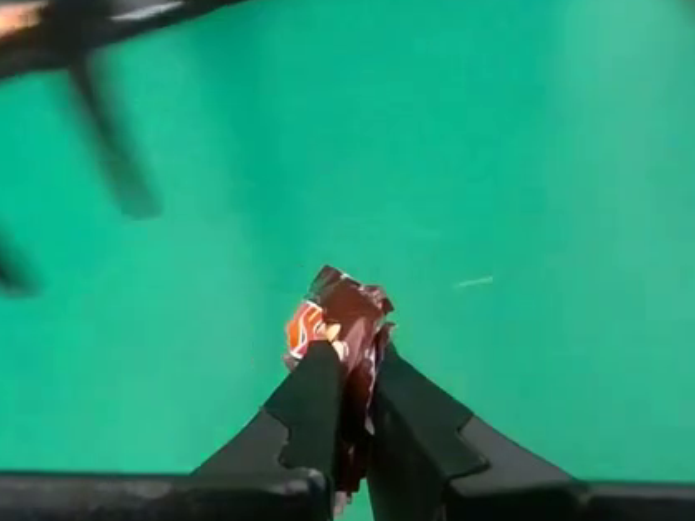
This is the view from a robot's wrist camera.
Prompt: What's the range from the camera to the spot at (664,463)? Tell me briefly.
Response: The estimated depth of the spot at (664,463) from the camera is 25.6 centimeters.

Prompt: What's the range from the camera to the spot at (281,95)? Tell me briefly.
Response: The estimated depth of the spot at (281,95) from the camera is 44.9 centimeters.

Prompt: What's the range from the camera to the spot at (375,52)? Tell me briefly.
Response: The estimated depth of the spot at (375,52) from the camera is 46.0 centimeters.

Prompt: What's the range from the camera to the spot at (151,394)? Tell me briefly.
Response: The estimated depth of the spot at (151,394) from the camera is 30.9 centimeters.

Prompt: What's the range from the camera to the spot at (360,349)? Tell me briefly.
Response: The estimated depth of the spot at (360,349) from the camera is 9.9 centimeters.

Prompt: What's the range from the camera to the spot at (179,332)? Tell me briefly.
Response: The estimated depth of the spot at (179,332) from the camera is 33.1 centimeters.

